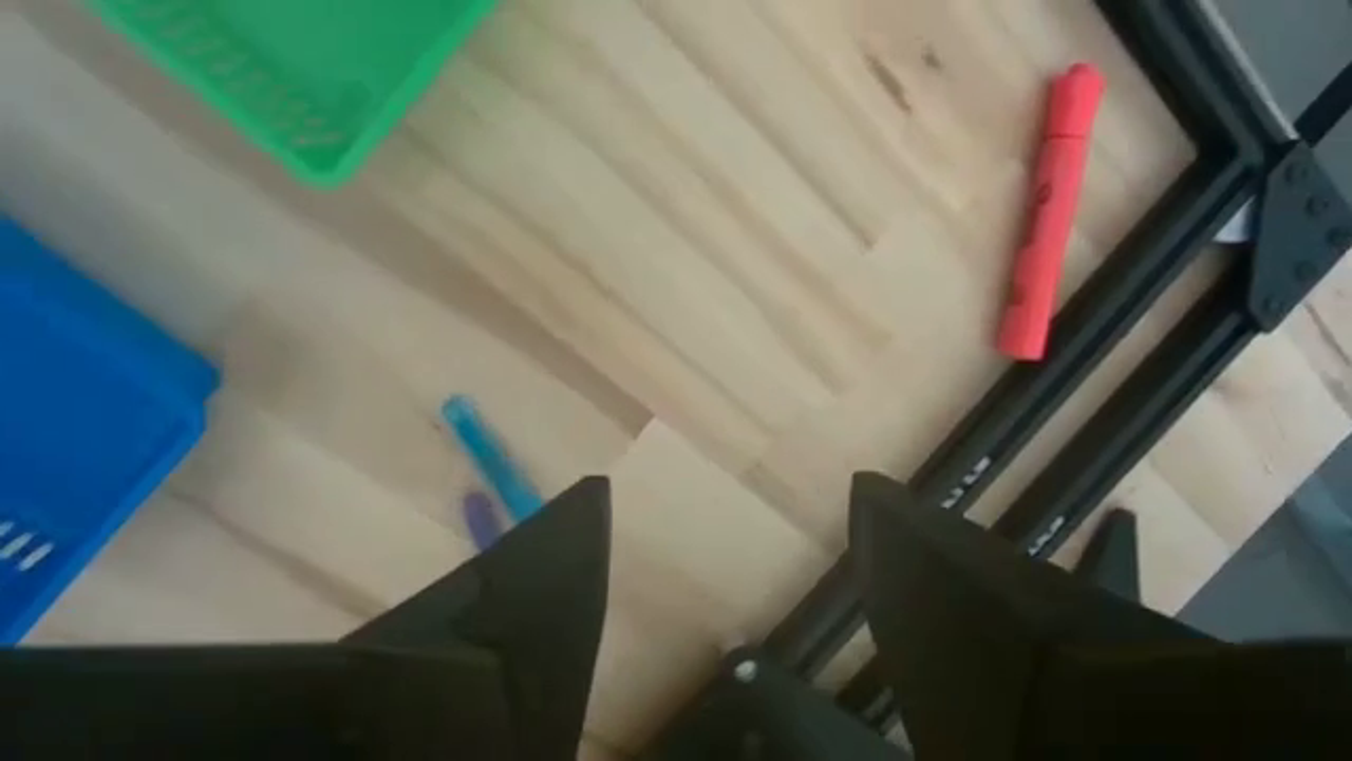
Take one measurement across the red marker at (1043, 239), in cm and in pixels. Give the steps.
Actual size ~ 12.4 cm
Opposite edges: (1019, 361), (1079, 65)
Apparent size = sqrt((1079 - 1019)**2 + (361 - 65)**2) = 302 px
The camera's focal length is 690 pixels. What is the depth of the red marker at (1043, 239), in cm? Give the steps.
Distance = focal length * actual size / apparent size = 690 * 12.4 / 302 = 28.3 cm
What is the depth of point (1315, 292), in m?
0.337
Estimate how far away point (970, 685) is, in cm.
7.2
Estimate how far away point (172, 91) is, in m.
0.233
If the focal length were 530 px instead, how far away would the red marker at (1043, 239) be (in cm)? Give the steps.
Distance = focal length * actual size / apparent size = 530 * 12.4 / 302 = 21.8 cm
